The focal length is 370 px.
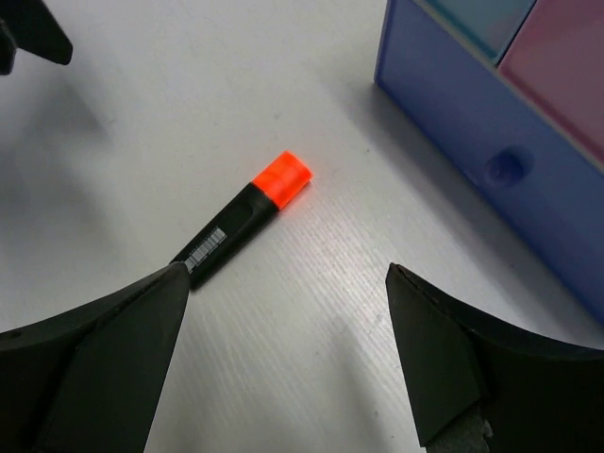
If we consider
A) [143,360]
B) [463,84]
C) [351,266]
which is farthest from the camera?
[351,266]

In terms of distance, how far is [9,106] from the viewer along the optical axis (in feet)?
0.92

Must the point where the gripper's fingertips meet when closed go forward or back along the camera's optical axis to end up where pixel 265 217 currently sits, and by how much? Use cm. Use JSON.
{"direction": "forward", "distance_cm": 8.1}

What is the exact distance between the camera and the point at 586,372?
46 mm

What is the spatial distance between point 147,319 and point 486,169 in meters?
0.19

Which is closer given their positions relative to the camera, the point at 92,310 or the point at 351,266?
the point at 92,310

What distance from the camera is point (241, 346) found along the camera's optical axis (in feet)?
0.71

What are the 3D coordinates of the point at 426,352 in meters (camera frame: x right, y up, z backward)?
(0.035, -0.034, -0.105)

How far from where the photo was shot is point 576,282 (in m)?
0.21

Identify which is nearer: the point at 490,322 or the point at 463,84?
the point at 490,322

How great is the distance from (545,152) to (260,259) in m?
0.16

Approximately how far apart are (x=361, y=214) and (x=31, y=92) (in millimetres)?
271

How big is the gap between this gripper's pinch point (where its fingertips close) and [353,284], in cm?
8.6

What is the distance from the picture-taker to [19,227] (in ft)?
0.81

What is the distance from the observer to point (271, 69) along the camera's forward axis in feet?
0.93

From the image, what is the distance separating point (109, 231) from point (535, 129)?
0.830 ft

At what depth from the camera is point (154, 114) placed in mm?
273

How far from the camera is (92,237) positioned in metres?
0.24

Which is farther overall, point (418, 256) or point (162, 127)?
point (162, 127)

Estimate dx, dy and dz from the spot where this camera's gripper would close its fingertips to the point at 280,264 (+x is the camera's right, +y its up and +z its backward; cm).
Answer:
(-0.7, -0.4, -8.2)

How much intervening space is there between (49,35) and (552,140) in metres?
0.26

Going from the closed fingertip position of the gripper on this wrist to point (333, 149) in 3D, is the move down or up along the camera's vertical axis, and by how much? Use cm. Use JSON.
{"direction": "up", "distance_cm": 7.4}

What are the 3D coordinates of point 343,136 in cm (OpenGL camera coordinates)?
(2.9, 6.7, -26.0)

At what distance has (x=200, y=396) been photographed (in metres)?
0.21

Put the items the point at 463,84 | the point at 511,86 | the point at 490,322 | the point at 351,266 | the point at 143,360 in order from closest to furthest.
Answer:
the point at 490,322 → the point at 143,360 → the point at 511,86 → the point at 463,84 → the point at 351,266

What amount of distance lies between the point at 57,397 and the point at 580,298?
0.25m

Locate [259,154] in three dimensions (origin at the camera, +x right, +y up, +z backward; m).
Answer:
(-0.030, 0.054, -0.258)
